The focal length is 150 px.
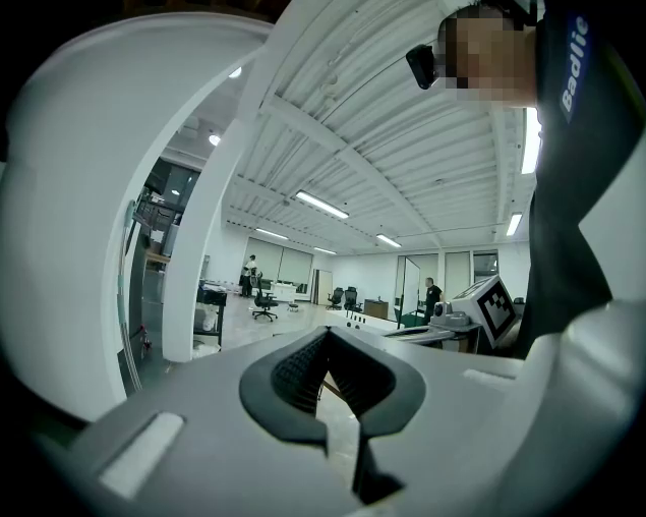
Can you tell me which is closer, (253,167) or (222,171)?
(222,171)

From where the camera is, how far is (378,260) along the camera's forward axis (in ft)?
18.619

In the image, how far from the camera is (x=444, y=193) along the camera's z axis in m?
2.120

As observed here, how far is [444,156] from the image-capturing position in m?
1.433

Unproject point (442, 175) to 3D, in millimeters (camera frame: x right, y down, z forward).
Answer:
(1781, -1237, 1759)

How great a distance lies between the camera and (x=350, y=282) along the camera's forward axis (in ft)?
20.520

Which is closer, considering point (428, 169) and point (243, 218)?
point (428, 169)

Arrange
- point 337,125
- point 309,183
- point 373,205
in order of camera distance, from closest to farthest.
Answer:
point 337,125
point 309,183
point 373,205

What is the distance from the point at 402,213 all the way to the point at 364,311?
382.7cm

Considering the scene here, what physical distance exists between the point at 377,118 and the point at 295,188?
198.9 cm

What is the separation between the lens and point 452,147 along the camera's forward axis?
1.255 m

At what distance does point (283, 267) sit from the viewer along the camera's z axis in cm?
597.5

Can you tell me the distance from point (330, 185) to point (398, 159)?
1299mm

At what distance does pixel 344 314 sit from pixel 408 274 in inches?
60.59

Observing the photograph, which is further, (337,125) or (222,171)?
(337,125)

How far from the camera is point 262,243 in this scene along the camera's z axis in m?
5.729

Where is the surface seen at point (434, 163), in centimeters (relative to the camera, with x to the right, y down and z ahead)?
(153.7, -130.5, 160.1)

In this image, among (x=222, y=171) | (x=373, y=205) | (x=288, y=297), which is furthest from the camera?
(x=288, y=297)

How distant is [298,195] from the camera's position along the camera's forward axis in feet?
8.194

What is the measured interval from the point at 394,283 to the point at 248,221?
5.545m

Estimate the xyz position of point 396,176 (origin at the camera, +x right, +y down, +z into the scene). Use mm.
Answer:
(1146, -1283, 2077)

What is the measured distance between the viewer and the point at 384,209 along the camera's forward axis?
313.7cm

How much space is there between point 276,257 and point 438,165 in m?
5.686
